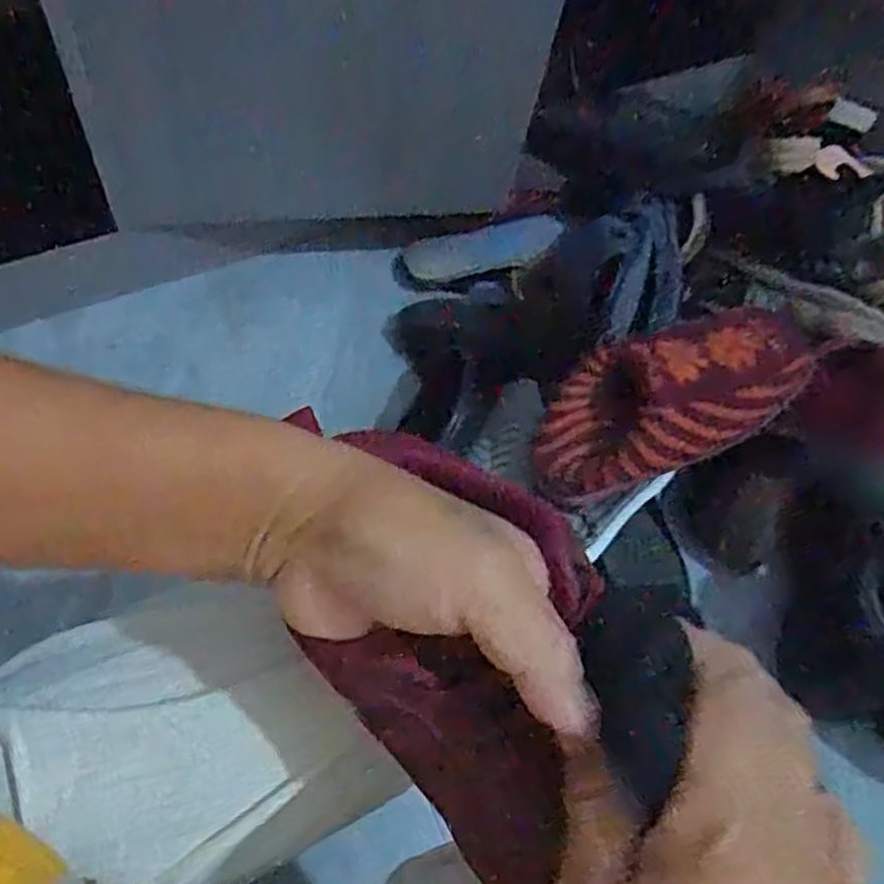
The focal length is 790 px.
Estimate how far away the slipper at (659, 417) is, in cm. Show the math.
Edges: (531, 453), (811, 337)
True size parallel to the image plane ≈ 24.5 cm
Size in the image = √((811 − 531)² + (453 − 337)²) = 303 px
Distance = focal length × true size ÷ size in the image = 790 × 24.5 ÷ 303 = 63.9 cm
